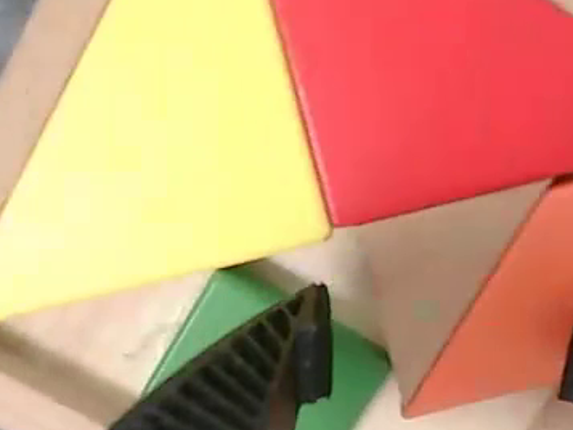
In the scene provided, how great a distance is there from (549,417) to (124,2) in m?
0.103

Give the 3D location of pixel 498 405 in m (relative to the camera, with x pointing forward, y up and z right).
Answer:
(0.134, -0.036, 0.039)

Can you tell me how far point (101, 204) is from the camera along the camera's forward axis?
126mm

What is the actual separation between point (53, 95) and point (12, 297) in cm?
3.6

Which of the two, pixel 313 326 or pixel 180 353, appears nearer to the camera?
pixel 313 326

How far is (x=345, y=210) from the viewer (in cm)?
12.2

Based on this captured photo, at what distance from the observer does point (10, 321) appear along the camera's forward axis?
0.143 metres

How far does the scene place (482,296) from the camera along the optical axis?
0.124 m

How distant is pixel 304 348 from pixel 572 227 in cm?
5.0

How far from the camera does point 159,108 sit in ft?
0.397

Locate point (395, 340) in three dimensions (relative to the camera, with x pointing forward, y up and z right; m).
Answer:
(0.128, -0.022, 0.019)

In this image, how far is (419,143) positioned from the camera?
0.387 ft

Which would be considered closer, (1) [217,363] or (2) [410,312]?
(1) [217,363]

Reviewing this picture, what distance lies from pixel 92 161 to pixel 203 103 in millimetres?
21

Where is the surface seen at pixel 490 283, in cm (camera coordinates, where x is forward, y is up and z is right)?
(12.3, -1.2, 3.5)

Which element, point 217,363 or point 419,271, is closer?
point 217,363

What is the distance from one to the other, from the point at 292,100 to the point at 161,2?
2.5cm

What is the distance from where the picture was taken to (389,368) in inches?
5.16

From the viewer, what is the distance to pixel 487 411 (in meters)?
0.135

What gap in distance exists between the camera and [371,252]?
12.4 centimetres

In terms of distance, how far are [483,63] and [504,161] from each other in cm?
1.7
